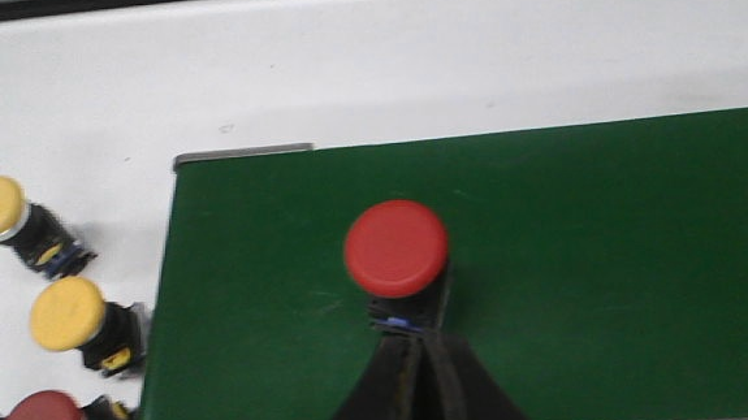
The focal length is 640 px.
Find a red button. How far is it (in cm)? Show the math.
Position in the image: (397, 241)
Endpoints: (359, 285), (432, 212)
Apparent size = sqrt((432 - 359)^2 + (285 - 212)^2) = 103 px
True size ≈ 3.9 cm
Depth = focal length * true size / apparent size = 640 * 3.9 / 103 = 24.2 cm
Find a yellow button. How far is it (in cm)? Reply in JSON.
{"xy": [68, 312], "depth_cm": 31.8}
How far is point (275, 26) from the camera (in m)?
0.465
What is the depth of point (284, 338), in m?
0.302
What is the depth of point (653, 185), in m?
0.307
